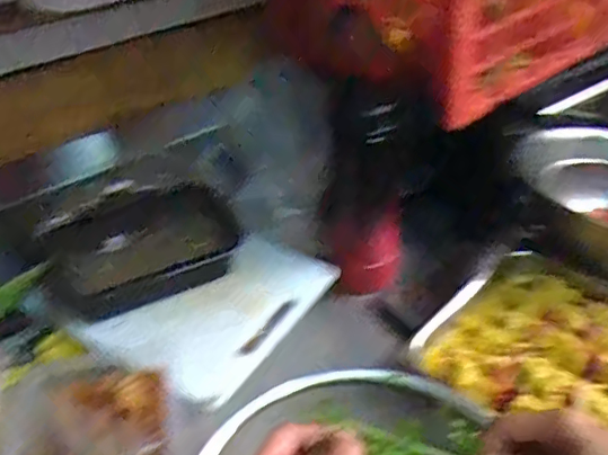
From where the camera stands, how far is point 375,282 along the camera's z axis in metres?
0.714

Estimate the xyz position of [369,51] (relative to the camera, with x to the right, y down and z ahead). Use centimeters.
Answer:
(7.4, -20.0, 70.5)

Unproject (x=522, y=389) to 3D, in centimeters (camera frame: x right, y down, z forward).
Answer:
(19.6, 14.5, 55.3)

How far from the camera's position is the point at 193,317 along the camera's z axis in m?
0.628

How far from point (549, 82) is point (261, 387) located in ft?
1.572

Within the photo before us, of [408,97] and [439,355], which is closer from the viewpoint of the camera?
[439,355]

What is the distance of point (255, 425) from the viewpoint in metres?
0.533

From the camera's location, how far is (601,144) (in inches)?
31.13

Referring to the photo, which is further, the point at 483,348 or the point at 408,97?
the point at 408,97

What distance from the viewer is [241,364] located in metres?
0.593

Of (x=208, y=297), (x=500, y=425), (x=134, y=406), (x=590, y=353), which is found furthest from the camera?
(x=208, y=297)

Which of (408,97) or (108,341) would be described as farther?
(408,97)

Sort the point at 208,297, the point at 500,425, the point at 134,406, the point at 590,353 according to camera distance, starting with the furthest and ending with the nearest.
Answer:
the point at 208,297 > the point at 590,353 > the point at 134,406 > the point at 500,425

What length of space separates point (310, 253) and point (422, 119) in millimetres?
198

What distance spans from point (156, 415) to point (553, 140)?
568 mm

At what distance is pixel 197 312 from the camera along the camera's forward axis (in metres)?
0.632

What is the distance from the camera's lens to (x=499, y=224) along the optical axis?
2.500ft

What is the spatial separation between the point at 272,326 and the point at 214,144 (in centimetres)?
22.7

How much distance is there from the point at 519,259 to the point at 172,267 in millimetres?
378

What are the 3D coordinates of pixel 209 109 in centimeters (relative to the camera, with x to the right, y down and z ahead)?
(-10.7, -13.3, 71.0)

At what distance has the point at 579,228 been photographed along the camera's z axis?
69.9 centimetres

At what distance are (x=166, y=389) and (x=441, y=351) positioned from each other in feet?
0.865

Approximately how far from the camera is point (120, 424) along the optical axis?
51.7 cm
